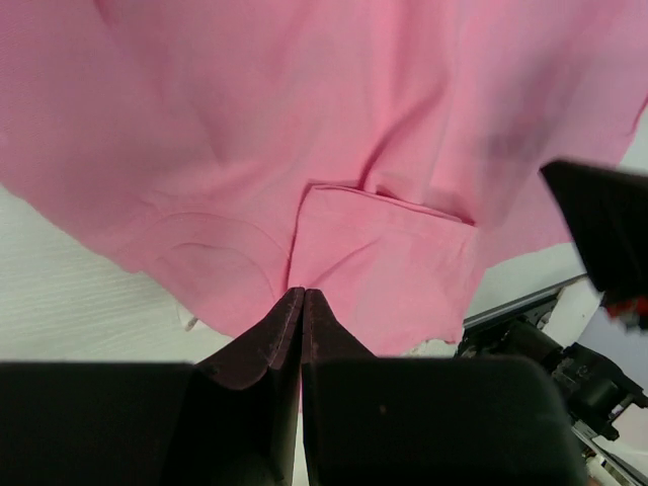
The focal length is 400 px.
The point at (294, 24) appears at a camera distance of 18.3 cm.
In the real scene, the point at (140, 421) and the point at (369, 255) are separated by 27.6 cm, point to point.
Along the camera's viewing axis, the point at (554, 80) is 30.6 cm out.
